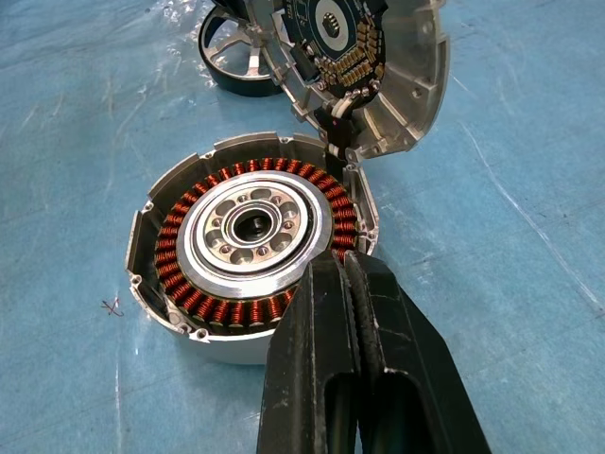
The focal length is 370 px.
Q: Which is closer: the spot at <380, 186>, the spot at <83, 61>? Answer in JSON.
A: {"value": "spot at <380, 186>"}
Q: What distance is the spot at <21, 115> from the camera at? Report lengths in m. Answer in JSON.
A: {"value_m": 0.269}
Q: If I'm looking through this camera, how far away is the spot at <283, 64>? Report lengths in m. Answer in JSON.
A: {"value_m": 0.152}
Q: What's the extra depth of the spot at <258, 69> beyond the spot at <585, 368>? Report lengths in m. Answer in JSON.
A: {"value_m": 0.114}
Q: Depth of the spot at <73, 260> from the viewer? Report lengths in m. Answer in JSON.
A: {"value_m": 0.182}
